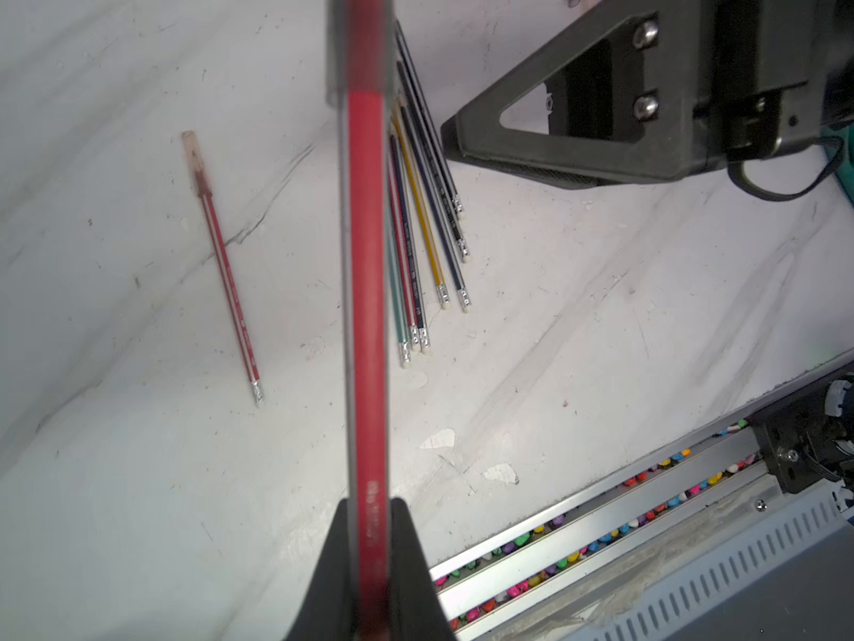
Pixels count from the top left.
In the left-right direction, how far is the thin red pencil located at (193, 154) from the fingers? 0.138 m left
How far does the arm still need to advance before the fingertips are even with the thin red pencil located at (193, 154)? 0.234 m
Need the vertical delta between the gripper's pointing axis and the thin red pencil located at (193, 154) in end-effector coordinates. 0.067 m up
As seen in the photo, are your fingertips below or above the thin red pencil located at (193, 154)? below
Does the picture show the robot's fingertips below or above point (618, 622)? above
